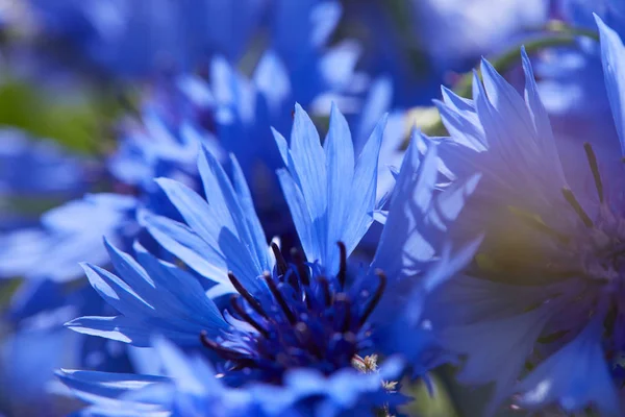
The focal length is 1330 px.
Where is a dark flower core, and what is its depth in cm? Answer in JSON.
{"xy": [298, 320], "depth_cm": 13.2}
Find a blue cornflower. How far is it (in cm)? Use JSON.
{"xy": [285, 295], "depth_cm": 13.4}
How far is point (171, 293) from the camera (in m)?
0.13
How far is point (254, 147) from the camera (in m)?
0.17
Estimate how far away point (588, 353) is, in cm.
12.0
